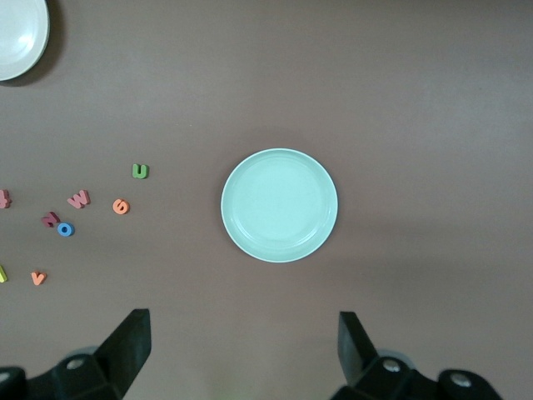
Query: To get my fingers lined up with the blue plate @ [278, 206], which way and how far do I move sideways? In cm, please.
Result: right by 3.2 centimetres
Query: How far must you still advance to be level with the blue plate @ [278, 206]? In cm, please.
Result: around 40.8 centimetres
